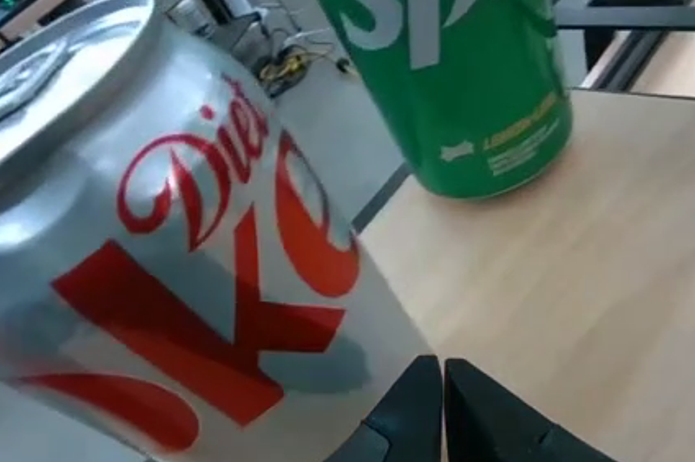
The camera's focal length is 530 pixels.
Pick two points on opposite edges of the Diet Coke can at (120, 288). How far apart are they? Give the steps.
Actual span: about 5.6 cm
Endpoints: (0, 379), (300, 154)
Apparent span = sqrt((300 - 0)^2 + (379 - 154)^2) = 375 px
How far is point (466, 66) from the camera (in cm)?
15.2
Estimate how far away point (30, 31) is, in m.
2.003
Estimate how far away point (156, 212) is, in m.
0.068
